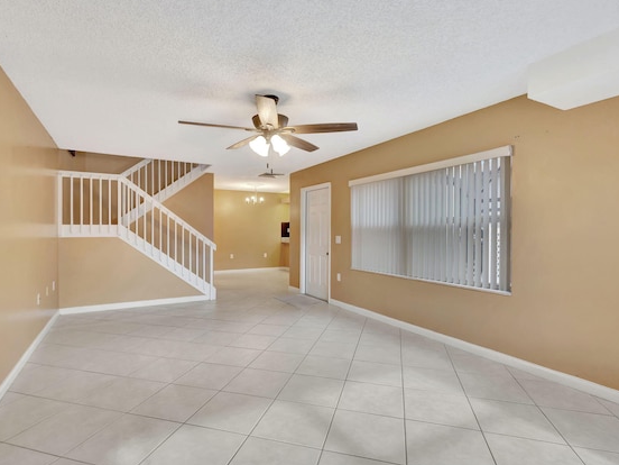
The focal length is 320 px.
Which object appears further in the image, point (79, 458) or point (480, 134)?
point (480, 134)

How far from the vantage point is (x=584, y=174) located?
101 inches

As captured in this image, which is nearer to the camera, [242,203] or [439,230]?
[439,230]

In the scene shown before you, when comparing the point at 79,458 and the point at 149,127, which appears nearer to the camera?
the point at 79,458

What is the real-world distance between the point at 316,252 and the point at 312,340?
100 inches

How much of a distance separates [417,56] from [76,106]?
3232 mm

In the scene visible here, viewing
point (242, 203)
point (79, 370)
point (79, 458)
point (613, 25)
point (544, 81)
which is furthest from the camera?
point (242, 203)

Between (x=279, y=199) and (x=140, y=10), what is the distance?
8.65 m

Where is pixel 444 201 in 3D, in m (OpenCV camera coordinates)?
(1.49, -0.34, 3.59)

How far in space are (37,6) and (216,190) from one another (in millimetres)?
7833

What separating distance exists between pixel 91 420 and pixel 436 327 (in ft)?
11.0

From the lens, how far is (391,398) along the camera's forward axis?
7.93 ft

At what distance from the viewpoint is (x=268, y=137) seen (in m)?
2.99

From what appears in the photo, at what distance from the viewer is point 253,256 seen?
10.0 m

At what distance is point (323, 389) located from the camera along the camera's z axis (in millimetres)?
2539

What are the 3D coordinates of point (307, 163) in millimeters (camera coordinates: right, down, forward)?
(-41, -1241, 5753)

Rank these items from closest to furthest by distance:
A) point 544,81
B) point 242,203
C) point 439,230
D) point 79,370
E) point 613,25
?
point 613,25 → point 544,81 → point 79,370 → point 439,230 → point 242,203

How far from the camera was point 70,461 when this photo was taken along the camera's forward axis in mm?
1682

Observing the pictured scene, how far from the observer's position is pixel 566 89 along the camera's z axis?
7.56 ft

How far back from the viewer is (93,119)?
139 inches

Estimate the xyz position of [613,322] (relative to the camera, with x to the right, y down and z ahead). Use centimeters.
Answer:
(225, 67, 243)

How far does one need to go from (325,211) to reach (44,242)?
4064mm

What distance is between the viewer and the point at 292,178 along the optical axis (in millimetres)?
6721
